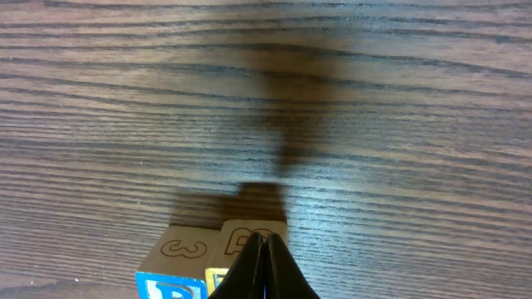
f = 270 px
The block at pixel (170, 272): nearer than 57 mm to the end effector's fingertips? Answer yes or no.
Yes

